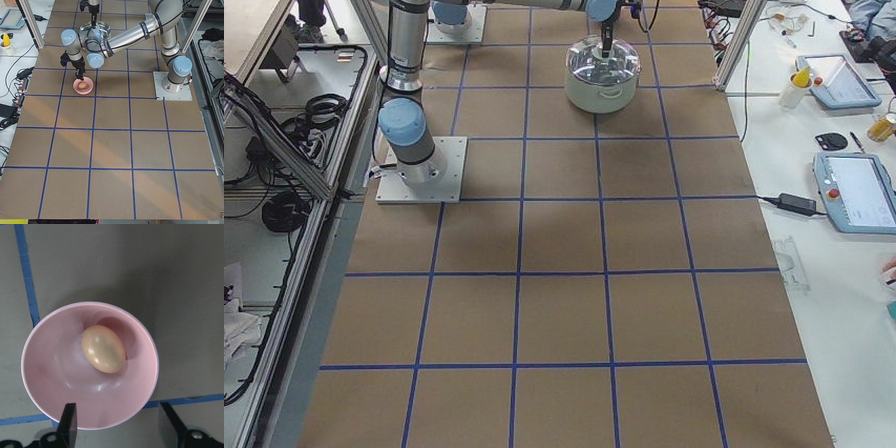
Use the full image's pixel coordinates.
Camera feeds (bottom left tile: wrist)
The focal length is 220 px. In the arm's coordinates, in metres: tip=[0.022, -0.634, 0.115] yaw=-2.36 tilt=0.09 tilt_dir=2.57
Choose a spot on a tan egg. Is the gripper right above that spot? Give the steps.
Tan egg: at (103, 349)
Spot straight below the gripper: (109, 374)
Gap right in the image ≈ -0.007 m
Gap up in the image ≈ 0.030 m
Image right, in the arm's axes = (cos(yaw), sin(yaw)) = (cos(-2.36), sin(-2.36)) = (-0.710, -0.704)
Image up, in the arm's axes = (-sin(yaw), cos(yaw)) = (0.704, -0.710)
Move = gap right × image right + gap up × image up = -0.007 × (-0.710, -0.704) + 0.030 × (0.704, -0.710) = (0.026, -0.016) m
Goal = tip + move = (0.022, -0.634) + (0.026, -0.016) = (0.048, -0.650) m
Distance to move = √(0.026² + (-0.016)²) = 0.031 m
Lined up (within 0.02 m)? 0.031 ≥ 0.02, so no
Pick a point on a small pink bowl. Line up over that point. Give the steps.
Small pink bowl: at (31, 364)
Spot straight below the gripper: (109, 374)
Gap right in the image ≈ -0.081 m
Gap up in the image ≈ 0.018 m
Image right, in the arm's axes = (cos(yaw), sin(yaw)) = (cos(-2.36), sin(-2.36)) = (-0.710, -0.704)
Image up, in the arm's axes = (-sin(yaw), cos(yaw)) = (0.704, -0.710)
Move = gap right × image right + gap up × image up = -0.081 × (-0.710, -0.704) + 0.018 × (0.704, -0.710) = (0.070, 0.044) m
Goal = tip + move = (0.022, -0.634) + (0.070, 0.044) = (0.092, -0.590) m
Distance to move = √(0.070² + 0.044²) = 0.083 m
Lined up before the move (within 0.02 m)? 0.083 ≥ 0.02, so no
